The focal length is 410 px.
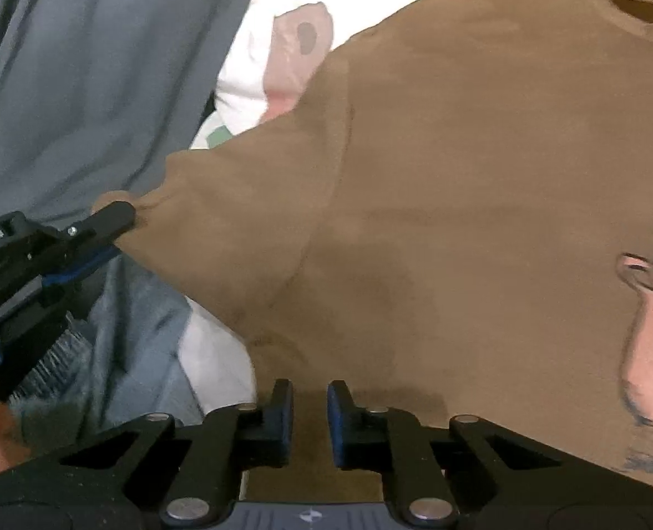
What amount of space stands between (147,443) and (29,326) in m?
0.123

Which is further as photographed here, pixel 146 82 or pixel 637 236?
pixel 146 82

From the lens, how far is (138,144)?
12.91 inches

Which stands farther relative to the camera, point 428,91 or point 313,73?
point 313,73

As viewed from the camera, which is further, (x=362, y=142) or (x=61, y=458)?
(x=362, y=142)

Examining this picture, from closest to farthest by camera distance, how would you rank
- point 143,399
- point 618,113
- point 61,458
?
point 61,458 < point 618,113 < point 143,399

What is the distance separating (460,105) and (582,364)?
0.515 ft

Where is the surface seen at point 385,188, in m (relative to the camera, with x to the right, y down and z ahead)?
(0.032, -0.042, 0.221)

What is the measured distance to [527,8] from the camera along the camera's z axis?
0.210m

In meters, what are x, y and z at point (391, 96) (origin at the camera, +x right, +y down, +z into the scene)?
(0.042, -0.109, 0.249)

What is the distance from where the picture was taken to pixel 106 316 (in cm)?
26.9

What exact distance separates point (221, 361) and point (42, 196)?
225 millimetres

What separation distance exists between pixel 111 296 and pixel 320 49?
25.8 cm

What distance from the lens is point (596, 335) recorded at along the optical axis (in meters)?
0.139

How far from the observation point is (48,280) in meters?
0.147

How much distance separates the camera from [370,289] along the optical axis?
0.646 ft

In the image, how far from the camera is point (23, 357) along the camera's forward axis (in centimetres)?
15.0

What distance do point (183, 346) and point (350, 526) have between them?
0.744 ft

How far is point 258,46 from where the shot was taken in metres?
0.358

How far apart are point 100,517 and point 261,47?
1.305ft

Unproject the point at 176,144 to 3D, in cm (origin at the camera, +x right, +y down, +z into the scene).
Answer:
(-13.7, -11.3, 35.1)

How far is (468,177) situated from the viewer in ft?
0.658

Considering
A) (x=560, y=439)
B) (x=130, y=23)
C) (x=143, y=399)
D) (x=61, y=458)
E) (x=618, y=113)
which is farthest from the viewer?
(x=130, y=23)
